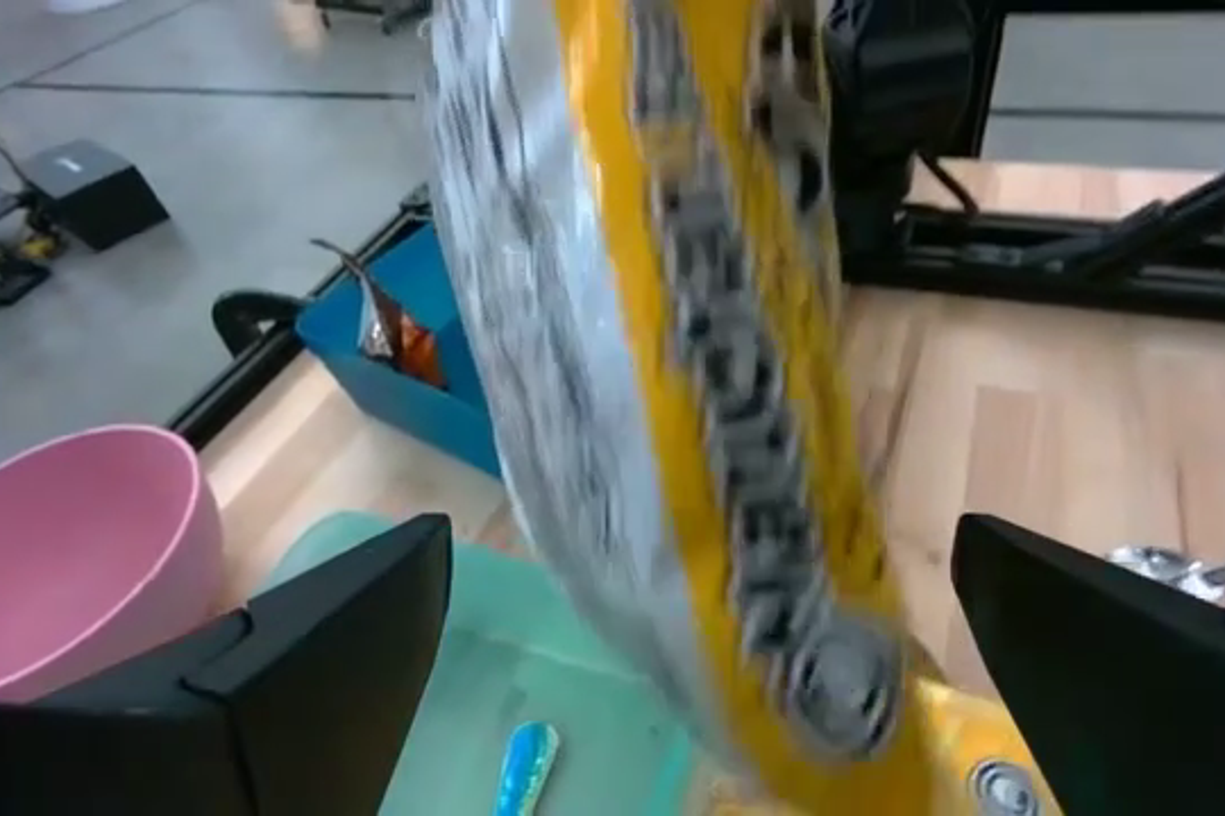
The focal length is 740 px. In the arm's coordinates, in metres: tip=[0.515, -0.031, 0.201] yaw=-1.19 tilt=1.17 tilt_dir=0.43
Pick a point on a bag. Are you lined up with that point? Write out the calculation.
Bag: pixel (679, 388)
Spot straight below the gripper: (707, 543)
Gap right in the picture ≈ -0.001 m
Gap up in the picture ≈ -0.017 m, ignoring height (the point only appears above the landing spot because of the viewpoint)
Picture right, in the arm's axes = (cos(yaw), sin(yaw)) = (cos(-1.19), sin(-1.19)) = (0.372, -0.928)
Picture up, in the arm's axes = (-sin(yaw), cos(yaw)) = (0.928, 0.372)
Move = gap right · picture right + gap up · picture up = -0.001 · (0.372, -0.928) + (-0.017) · (0.928, 0.372) = (-0.016, -0.005) m
New position = tip + move = (0.515, -0.031) + (-0.016, -0.005) = (0.499, -0.036) m
Distance to move = √((-0.016)² + (-0.005)²) = 0.017 m
Lined up (within 0.02 m)? 0.017 < 0.02, so yes
